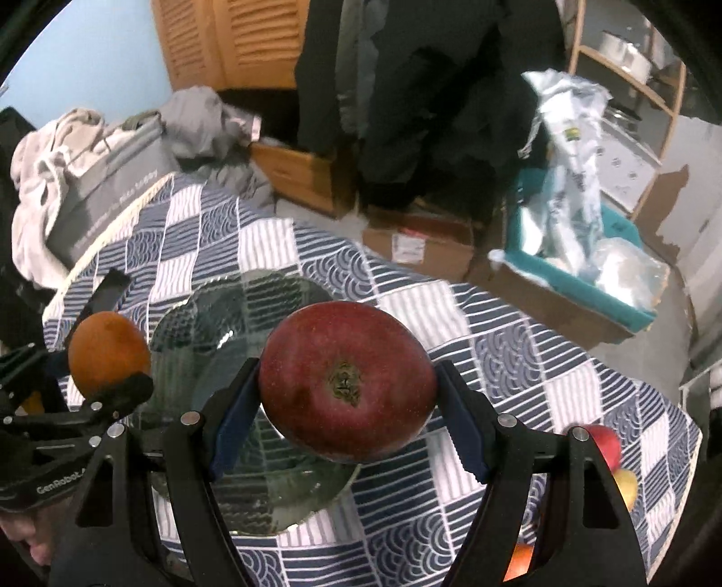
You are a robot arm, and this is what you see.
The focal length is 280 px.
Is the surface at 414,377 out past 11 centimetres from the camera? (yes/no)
no

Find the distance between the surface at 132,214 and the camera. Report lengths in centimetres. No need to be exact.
38 centimetres

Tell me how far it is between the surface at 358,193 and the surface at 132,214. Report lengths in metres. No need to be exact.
0.64 metres

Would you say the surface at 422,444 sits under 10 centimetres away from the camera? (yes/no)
no

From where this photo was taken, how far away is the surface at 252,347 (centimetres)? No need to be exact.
28 centimetres

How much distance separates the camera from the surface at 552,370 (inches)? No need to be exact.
9 inches

